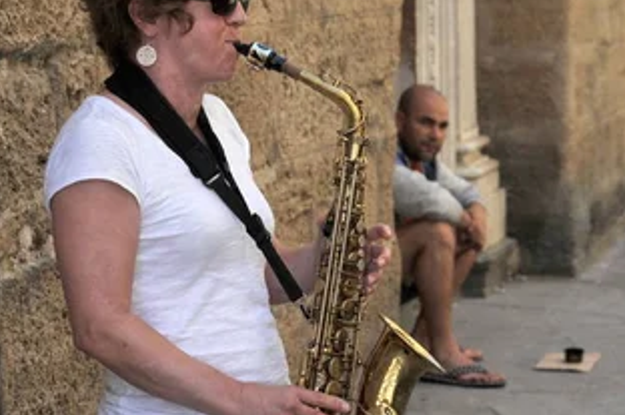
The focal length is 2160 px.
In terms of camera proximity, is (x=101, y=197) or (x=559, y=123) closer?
(x=101, y=197)

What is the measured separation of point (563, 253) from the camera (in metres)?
9.98

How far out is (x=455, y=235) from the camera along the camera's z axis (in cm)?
776

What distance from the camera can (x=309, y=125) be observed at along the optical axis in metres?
5.92

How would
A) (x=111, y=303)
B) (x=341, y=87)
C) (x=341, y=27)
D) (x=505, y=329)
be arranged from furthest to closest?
(x=505, y=329)
(x=341, y=27)
(x=341, y=87)
(x=111, y=303)

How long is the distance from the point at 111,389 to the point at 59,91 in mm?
1133

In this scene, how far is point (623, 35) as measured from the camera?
11223 millimetres

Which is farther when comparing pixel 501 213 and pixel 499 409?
pixel 501 213

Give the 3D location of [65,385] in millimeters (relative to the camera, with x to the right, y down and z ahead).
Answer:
(-493, 356, 4320)

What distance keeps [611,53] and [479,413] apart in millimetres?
4074

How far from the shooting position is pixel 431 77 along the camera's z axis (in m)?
9.15

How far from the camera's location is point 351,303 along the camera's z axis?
3535 mm

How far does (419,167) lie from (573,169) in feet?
8.21

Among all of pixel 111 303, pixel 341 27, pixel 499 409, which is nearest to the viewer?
pixel 111 303

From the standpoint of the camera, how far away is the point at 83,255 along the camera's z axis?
10.0 feet

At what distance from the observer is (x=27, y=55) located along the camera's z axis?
4.16m

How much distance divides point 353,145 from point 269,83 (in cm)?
196

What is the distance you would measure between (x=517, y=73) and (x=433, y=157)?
92.0 inches

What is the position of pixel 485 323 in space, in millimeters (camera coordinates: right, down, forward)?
(704, 472, 8770)

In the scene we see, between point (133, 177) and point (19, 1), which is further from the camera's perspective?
point (19, 1)

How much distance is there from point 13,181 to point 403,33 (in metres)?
4.97

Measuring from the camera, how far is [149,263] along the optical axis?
3193 millimetres

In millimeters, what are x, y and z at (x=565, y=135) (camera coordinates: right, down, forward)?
(1165, -332, 9928)
